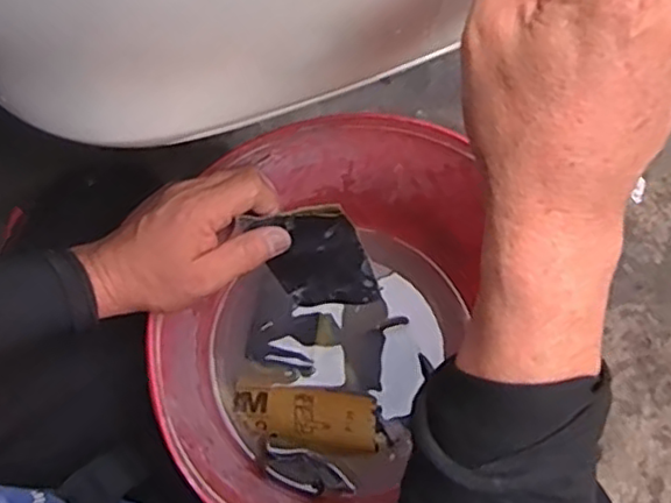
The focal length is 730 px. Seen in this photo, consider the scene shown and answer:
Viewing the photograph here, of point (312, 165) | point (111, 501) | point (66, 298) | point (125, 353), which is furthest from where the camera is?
point (312, 165)

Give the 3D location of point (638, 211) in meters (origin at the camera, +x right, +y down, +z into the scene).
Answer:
(0.370, -0.049, 0.897)

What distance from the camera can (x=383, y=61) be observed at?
1.268 feet

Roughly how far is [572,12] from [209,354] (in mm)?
557

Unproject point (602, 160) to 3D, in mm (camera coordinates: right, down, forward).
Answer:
(94, -32, 259)

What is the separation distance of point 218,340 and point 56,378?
0.231m

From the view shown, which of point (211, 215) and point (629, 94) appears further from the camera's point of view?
point (211, 215)

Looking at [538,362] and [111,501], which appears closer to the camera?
[538,362]

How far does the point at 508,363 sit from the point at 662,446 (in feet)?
2.191

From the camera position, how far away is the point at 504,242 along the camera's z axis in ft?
0.889

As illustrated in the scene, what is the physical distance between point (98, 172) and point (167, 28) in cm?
33.8

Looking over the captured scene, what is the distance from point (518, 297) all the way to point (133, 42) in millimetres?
185

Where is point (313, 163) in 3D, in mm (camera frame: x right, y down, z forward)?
(-18, -71, 587)

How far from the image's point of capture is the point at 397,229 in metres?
0.732

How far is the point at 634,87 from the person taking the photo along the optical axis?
24.9 centimetres

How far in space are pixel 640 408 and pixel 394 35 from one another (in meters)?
0.655

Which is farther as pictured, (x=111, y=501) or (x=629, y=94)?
(x=111, y=501)

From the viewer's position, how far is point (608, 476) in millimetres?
836

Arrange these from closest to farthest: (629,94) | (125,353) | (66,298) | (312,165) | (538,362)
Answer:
(629,94)
(538,362)
(66,298)
(125,353)
(312,165)

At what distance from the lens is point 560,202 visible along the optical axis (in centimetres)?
26.3

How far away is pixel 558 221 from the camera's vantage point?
265 mm

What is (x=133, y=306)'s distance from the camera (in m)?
0.457

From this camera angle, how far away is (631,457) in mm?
841
